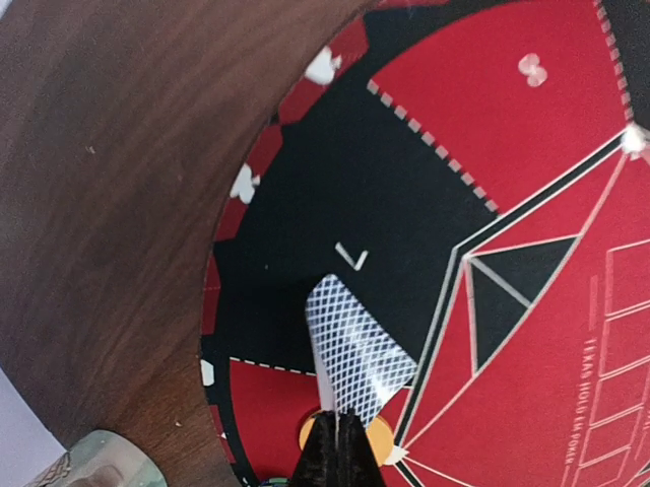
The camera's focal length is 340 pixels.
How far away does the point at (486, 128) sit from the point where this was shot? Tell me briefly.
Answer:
About 0.125 m from the camera.
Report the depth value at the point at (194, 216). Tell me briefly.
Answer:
It's about 0.145 m away.
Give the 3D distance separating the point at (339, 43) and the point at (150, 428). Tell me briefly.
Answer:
About 0.236 m, straight-line.
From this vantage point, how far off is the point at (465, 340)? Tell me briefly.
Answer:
It's about 0.144 m away.
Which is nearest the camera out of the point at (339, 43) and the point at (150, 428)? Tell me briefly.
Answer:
The point at (339, 43) is closer to the camera.
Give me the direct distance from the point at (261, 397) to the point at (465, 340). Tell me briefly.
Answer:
Approximately 0.103 m.
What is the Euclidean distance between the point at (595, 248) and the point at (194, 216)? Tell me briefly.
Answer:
The distance is about 0.188 m.
